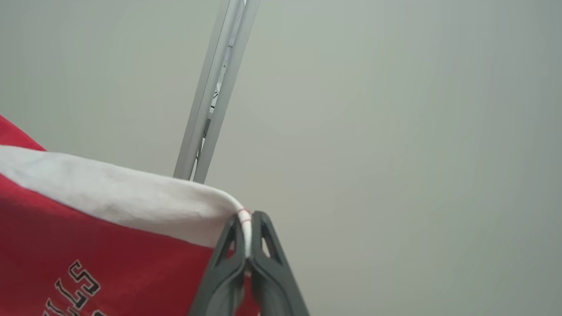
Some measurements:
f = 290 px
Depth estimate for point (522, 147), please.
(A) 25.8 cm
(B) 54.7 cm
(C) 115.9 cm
(B)
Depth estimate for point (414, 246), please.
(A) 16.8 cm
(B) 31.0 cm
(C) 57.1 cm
(C)
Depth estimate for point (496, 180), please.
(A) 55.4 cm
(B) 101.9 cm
(A)
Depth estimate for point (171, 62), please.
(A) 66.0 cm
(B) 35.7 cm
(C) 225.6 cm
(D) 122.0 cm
(A)
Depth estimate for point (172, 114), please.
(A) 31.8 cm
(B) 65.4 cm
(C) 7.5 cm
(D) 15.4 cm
(B)
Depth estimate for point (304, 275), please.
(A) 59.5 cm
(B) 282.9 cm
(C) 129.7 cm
(A)
